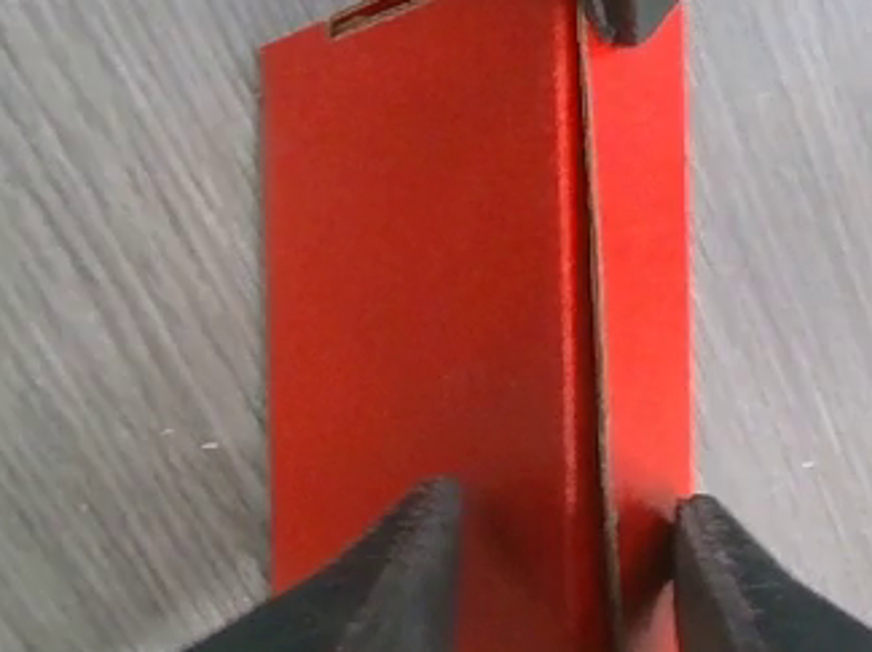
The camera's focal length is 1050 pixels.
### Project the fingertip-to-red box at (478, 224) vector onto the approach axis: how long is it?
2.9 centimetres

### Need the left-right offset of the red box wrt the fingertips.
left 1.1 centimetres

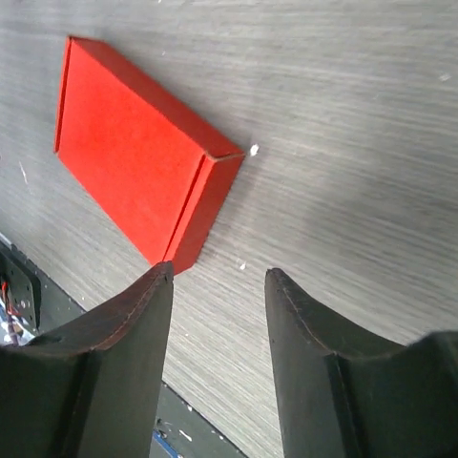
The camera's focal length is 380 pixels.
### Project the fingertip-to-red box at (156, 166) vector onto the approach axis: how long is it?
6.2 centimetres

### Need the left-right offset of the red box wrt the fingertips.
left 3.2 centimetres

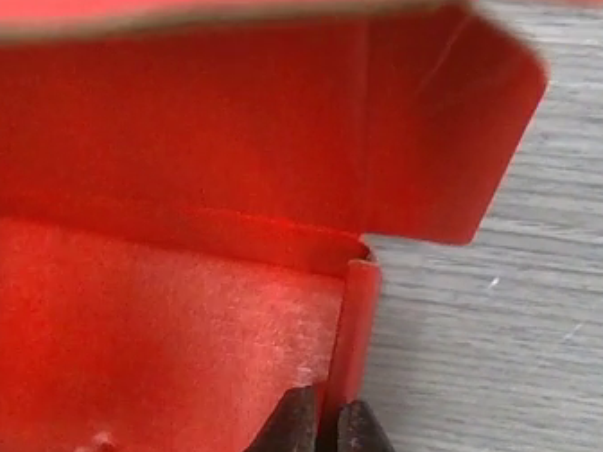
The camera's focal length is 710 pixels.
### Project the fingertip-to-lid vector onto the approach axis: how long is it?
0.5 centimetres

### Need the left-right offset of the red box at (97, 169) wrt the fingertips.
left 4.4 centimetres

